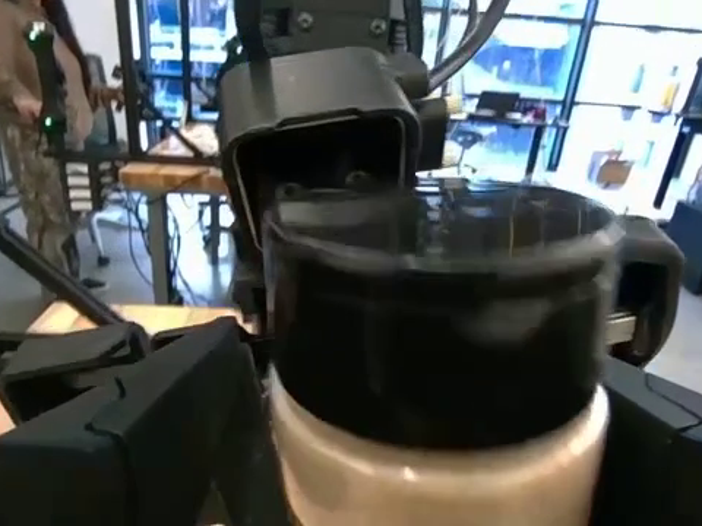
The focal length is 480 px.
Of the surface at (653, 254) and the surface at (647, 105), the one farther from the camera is the surface at (647, 105).
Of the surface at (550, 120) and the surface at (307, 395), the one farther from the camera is the surface at (550, 120).
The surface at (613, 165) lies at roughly 4.22 metres from the camera.
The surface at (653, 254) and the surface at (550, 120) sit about 4.48 metres from each other.
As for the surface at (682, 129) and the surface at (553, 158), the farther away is the surface at (553, 158).
